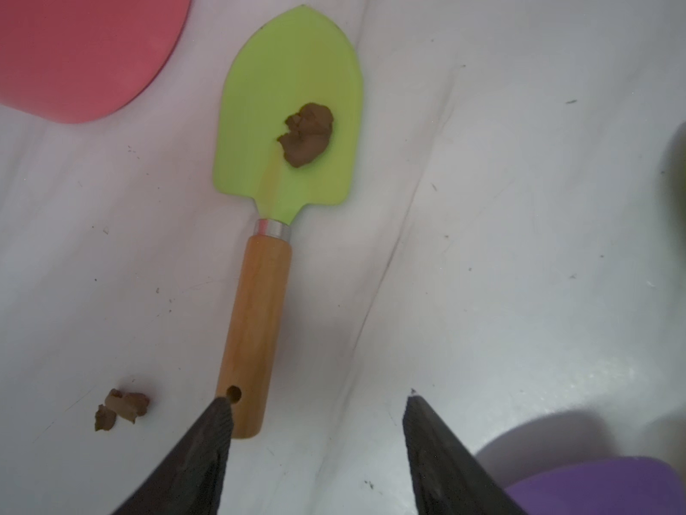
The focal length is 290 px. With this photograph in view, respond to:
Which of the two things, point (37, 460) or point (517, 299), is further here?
point (37, 460)

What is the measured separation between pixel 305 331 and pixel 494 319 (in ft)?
0.280

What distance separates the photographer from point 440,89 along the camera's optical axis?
137mm

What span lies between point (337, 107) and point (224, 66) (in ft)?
0.240

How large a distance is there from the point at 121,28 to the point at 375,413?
0.217 m

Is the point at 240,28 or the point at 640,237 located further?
the point at 240,28

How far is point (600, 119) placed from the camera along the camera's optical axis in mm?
127

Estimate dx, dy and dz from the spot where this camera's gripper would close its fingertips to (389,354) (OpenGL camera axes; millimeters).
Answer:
(29, 6, -42)

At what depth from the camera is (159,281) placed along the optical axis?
0.157 meters

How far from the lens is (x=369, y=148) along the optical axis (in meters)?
0.141

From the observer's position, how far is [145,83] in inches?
6.29

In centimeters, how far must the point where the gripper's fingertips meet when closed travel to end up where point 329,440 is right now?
5.6

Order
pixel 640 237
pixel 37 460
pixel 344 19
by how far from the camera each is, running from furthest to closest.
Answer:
1. pixel 37 460
2. pixel 344 19
3. pixel 640 237

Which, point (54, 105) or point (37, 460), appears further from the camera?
point (37, 460)

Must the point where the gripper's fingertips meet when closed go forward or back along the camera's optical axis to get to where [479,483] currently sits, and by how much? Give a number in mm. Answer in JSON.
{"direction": "back", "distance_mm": 31}

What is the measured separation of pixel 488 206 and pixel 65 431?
0.870ft

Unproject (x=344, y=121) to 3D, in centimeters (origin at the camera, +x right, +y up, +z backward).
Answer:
(0.0, 6.1, -13.7)

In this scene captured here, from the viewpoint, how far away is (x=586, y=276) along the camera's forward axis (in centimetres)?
12.7

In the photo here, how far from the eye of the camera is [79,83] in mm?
137

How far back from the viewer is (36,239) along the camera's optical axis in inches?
6.80

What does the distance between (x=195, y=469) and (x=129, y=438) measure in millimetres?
135

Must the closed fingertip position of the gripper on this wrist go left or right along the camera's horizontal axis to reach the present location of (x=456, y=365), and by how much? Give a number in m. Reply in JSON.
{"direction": "right", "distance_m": 0.058}

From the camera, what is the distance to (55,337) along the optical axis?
168 mm

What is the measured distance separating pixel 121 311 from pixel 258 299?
0.102 m

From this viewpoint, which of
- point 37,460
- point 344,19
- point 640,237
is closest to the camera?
point 640,237

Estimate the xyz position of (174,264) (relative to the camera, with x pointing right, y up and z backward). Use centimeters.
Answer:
(-9.6, -0.4, -15.6)

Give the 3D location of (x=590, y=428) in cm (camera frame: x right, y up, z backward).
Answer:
(9.8, -6.4, -12.5)
